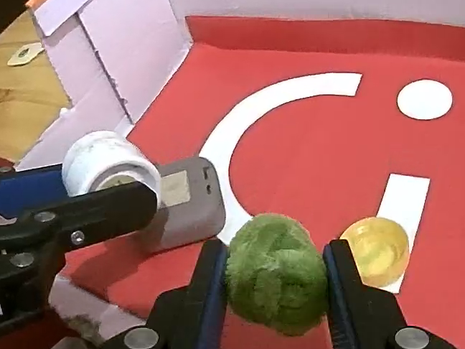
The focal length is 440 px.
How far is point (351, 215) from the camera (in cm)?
20.7
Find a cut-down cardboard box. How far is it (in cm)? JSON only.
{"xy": [456, 70], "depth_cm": 25.2}
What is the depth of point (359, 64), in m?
0.278
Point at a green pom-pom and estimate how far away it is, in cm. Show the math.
Location: (277, 277)
Endpoints: (226, 275), (326, 275)
Span in the image = 326 - 226 = 100 px
Actual span: about 2.5 cm
Distance from the camera = focal length * actual span / span in the image = 440 * 2.5 / 100 = 11.0 cm
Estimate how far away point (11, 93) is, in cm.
38.8
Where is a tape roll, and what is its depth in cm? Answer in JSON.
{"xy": [102, 160], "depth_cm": 15.4}
